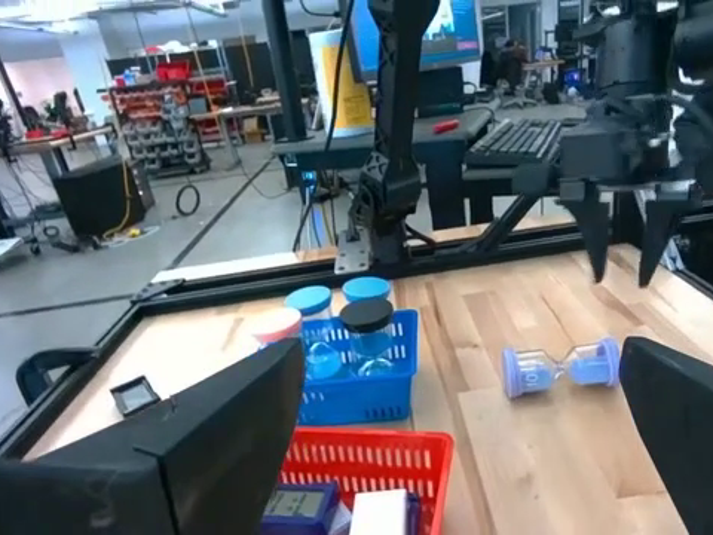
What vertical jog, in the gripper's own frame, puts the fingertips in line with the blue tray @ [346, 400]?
Down: 18.9 centimeters.
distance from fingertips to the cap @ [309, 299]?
~35.4 centimeters.
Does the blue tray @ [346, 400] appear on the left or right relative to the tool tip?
Left.
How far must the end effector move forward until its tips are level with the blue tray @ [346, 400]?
~25.3 centimeters.
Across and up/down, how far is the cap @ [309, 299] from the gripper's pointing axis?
Left: 11.5 centimeters; down: 12.0 centimeters.
